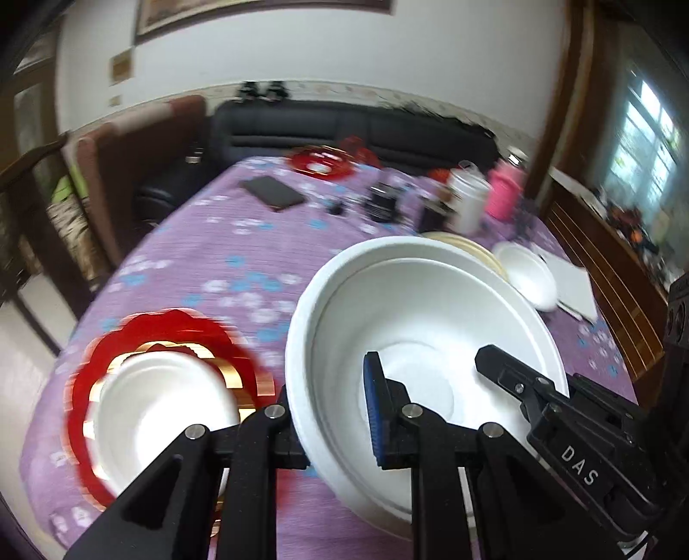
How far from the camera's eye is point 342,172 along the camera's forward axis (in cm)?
59.7

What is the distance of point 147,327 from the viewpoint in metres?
0.204

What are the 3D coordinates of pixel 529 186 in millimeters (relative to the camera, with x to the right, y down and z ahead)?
(1219, -680, 1328)

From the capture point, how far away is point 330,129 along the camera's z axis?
126.9cm

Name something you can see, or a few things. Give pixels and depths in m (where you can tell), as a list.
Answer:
- purple flowered tablecloth (207, 259): 0.336 m
- red scalloped plate (113, 344)
- smaller white bowl (164, 401)

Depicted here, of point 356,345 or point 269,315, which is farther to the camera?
point 269,315

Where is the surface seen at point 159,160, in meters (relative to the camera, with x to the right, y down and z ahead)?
(-1.026, -0.723, 1.073)

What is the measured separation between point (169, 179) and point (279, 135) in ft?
2.146

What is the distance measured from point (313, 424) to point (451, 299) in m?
0.124

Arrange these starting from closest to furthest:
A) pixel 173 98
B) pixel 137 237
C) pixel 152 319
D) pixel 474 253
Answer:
pixel 152 319
pixel 474 253
pixel 137 237
pixel 173 98

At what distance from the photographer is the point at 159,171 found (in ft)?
3.617

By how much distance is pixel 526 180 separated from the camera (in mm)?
1325

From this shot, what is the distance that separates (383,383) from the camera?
99 mm

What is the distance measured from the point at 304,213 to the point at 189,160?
1290 mm

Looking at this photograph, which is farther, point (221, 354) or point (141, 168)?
point (141, 168)

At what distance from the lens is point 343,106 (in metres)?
1.274

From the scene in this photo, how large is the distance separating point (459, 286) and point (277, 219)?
0.352m

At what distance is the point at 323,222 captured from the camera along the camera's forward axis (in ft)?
1.450
